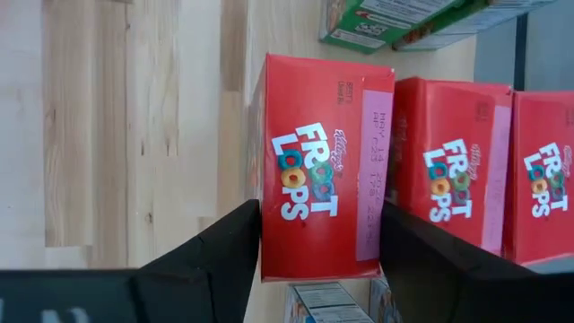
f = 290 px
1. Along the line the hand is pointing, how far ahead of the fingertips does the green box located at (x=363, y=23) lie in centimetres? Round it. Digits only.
10
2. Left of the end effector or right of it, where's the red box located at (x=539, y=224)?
right
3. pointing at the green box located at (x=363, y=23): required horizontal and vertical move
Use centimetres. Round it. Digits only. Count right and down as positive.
+3, -7
